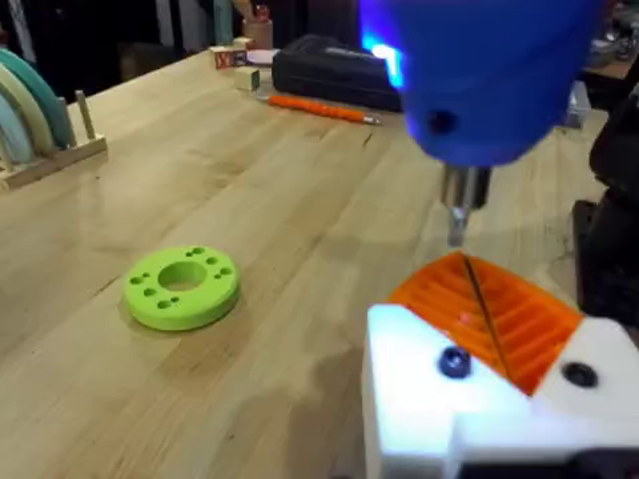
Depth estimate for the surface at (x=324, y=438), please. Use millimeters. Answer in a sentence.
The surface at (x=324, y=438) lies at roughly 309 mm from the camera.
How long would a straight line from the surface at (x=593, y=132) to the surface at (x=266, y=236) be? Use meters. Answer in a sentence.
A string stretched from the surface at (x=593, y=132) to the surface at (x=266, y=236) would measure 0.591 m.
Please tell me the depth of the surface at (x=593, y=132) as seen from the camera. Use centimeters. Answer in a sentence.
The estimated depth of the surface at (x=593, y=132) from the camera is 76.1 cm.
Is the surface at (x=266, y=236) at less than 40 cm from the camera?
no
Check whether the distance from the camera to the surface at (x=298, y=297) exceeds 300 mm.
yes
